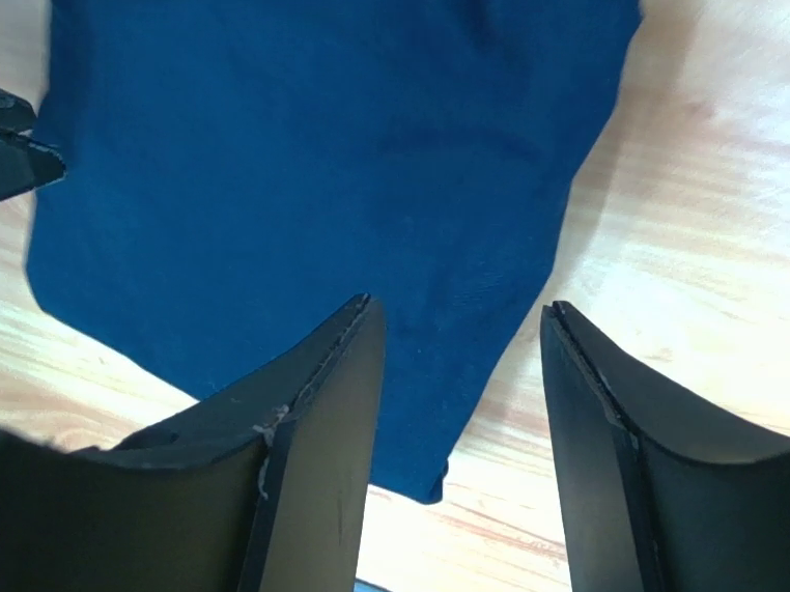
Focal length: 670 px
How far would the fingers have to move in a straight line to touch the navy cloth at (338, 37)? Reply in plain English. Right now, the navy cloth is 13 cm from the gripper tips.
